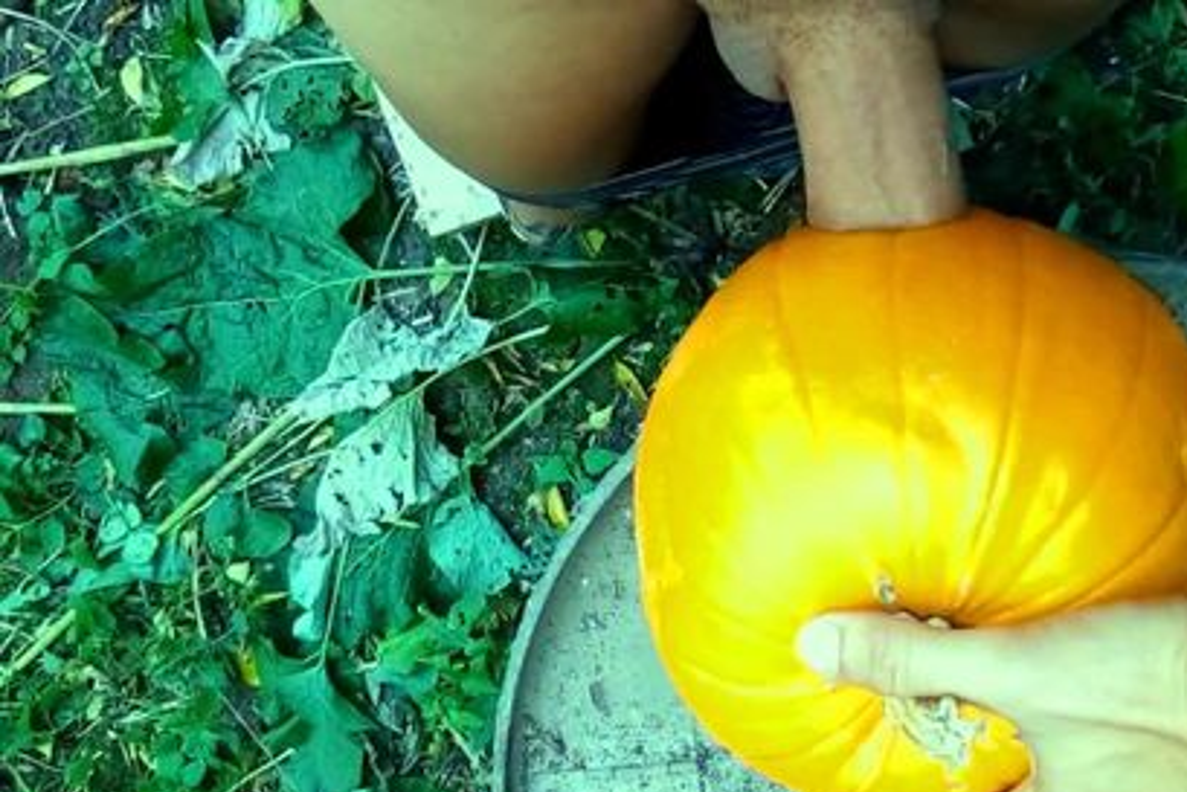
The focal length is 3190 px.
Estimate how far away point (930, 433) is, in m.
1.117
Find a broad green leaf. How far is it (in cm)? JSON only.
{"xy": [256, 274], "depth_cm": 152.7}
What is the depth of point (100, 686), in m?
1.546
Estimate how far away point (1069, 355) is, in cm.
113.9
